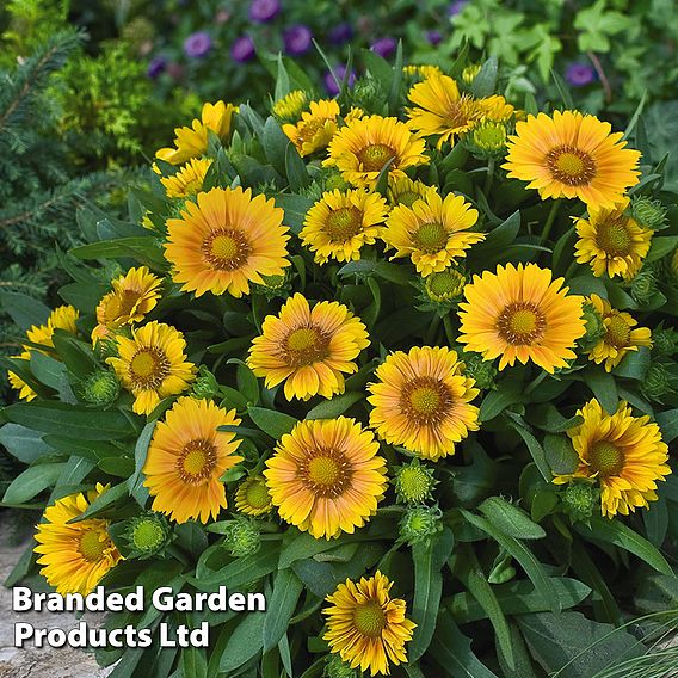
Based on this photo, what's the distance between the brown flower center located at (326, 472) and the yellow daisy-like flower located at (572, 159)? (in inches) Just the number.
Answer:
9.3
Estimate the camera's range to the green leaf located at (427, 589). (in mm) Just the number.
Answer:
860
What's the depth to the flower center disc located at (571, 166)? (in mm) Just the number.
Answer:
889
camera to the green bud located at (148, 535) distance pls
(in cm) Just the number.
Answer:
88.3
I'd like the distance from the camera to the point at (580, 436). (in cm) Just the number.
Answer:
87.9
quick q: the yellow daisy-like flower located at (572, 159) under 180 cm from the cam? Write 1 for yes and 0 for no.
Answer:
1
